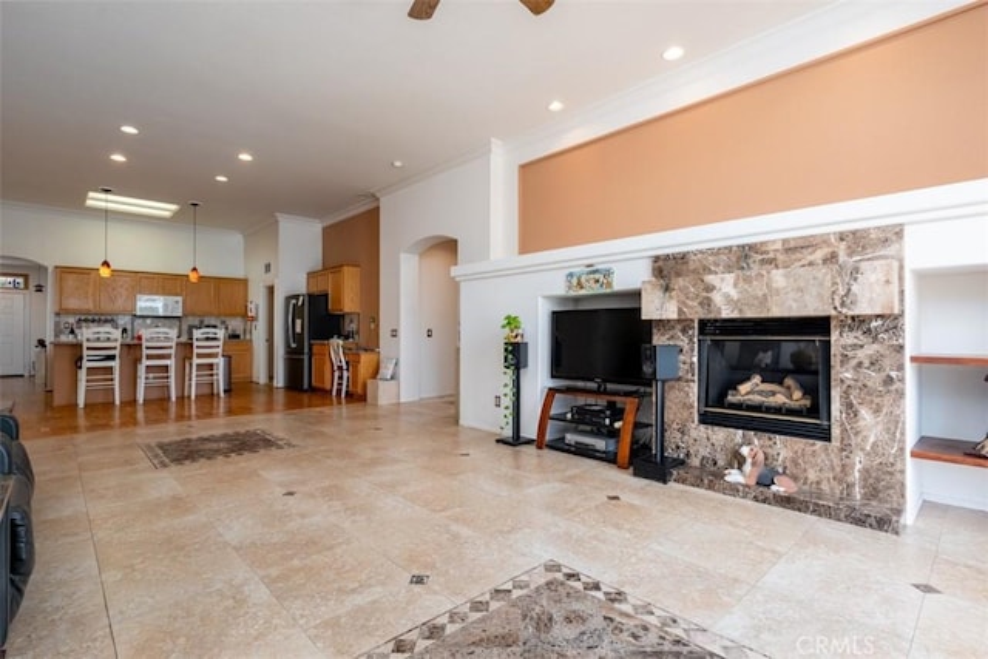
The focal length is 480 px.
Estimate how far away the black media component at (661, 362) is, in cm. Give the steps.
Endpoints: (642, 362), (680, 362)
True span ~ 29.9 cm
Span in the image = 680 - 642 = 38 px
Distance from the camera = focal length * true span / span in the image = 480 * 29.9 / 38 = 377.7 cm
